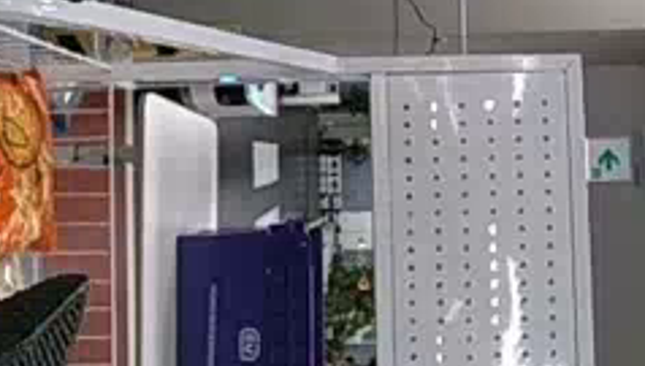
which is deeper point (x=551, y=128) or point (x=182, y=275)
Answer:
point (x=182, y=275)
which is deeper point (x=323, y=47) or point (x=402, y=342)
Answer:
point (x=323, y=47)
which is deeper point (x=486, y=359) or point (x=575, y=1)
Answer:
point (x=575, y=1)
